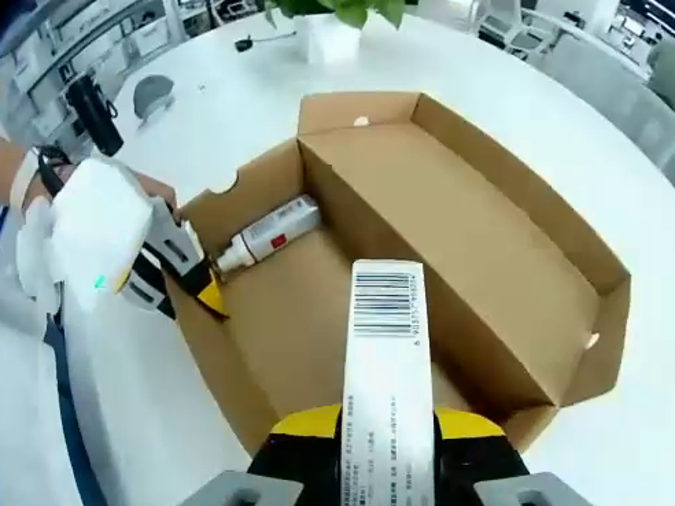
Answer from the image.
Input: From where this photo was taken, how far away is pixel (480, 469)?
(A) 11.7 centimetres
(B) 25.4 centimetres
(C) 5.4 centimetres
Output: (C)
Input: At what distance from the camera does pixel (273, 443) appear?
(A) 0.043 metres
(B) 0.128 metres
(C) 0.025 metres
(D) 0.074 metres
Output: (D)
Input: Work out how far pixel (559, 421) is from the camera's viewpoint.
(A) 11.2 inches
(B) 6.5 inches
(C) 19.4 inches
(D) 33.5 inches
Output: (B)
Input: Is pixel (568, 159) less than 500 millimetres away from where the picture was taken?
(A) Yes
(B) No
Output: (A)
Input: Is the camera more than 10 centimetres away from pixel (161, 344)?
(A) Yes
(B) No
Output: (A)
